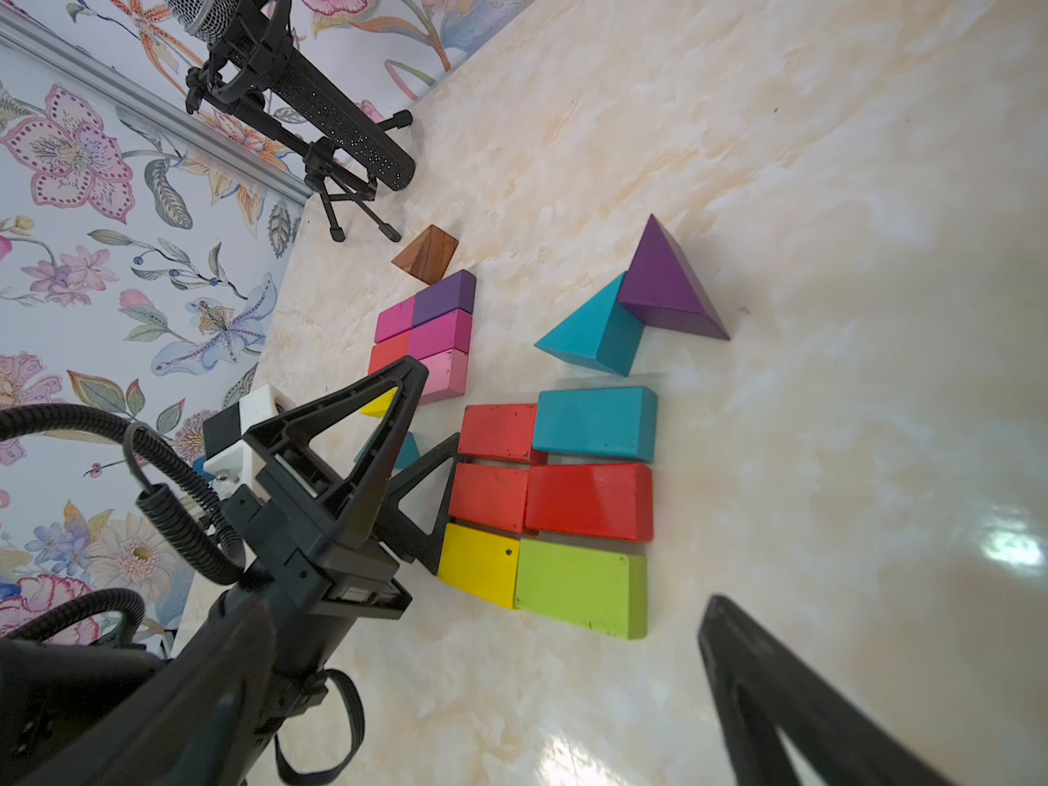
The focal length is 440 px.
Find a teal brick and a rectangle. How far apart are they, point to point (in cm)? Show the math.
Teal brick: at (601, 421), depth: about 20.6 cm
Rectangle: at (584, 587), depth: about 19.0 cm
Offset in the image plane: about 6.7 cm
Depth offset = 20.6 - 19.0 = 1.6 cm
Distance = sqrt(offset in the image plane^2 + depth offset^2) = sqrt(6.7^2 + 1.6^2) = 6.9 cm
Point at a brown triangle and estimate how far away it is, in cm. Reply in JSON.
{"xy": [422, 260], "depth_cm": 35.9}
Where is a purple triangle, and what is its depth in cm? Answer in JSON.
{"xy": [663, 296], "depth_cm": 18.6}
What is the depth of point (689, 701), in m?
0.16
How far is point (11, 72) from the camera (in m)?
0.60
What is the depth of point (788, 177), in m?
0.19
